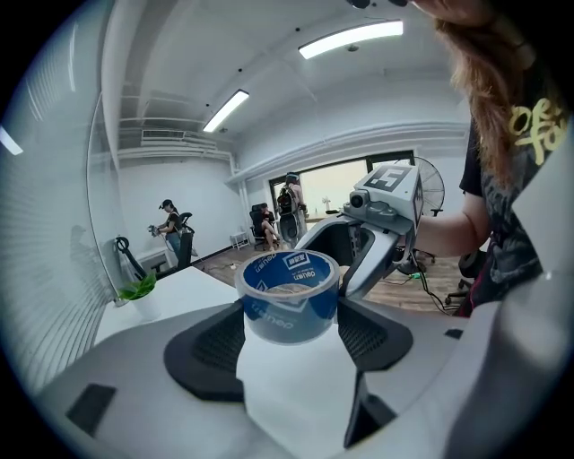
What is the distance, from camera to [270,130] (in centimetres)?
275.4

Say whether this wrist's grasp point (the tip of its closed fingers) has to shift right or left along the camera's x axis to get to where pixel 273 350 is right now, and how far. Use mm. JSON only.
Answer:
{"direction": "left", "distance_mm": 39}

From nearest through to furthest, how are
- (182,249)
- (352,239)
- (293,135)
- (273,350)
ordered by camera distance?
(352,239)
(273,350)
(182,249)
(293,135)

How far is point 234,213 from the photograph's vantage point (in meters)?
3.922

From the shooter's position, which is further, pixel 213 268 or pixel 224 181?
pixel 224 181

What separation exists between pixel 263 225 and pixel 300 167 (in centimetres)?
164.5

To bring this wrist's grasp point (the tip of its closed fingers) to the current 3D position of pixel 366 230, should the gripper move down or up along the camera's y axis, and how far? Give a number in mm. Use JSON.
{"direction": "up", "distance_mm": 54}

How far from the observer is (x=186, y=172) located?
8.873 ft

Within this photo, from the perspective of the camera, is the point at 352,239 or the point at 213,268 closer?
the point at 352,239

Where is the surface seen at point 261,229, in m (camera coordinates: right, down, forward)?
(-0.691, -0.028, 3.338)

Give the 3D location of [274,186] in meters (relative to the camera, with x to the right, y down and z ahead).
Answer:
(-0.400, -1.280, 3.699)

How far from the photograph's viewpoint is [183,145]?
7.290 feet

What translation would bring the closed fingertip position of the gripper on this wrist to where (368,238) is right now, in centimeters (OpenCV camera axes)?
(8.2, -4.5, 3.2)

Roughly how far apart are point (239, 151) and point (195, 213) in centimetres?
212.7

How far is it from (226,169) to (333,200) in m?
3.162

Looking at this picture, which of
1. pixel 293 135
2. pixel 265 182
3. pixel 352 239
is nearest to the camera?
pixel 352 239

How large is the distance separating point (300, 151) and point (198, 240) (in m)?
3.116

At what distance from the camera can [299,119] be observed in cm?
235.7

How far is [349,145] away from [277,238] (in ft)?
8.272

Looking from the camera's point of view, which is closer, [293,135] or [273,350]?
[273,350]

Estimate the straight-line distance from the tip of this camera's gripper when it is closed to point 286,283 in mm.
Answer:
42

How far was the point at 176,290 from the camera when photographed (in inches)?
19.37

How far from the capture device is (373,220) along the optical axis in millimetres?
154

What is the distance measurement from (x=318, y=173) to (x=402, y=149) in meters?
1.793

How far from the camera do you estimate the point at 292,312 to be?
0.261 feet

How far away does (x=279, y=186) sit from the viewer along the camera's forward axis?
3.631 metres

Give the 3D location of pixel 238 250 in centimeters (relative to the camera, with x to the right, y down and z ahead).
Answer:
(-141.5, 54.4, 360.0)
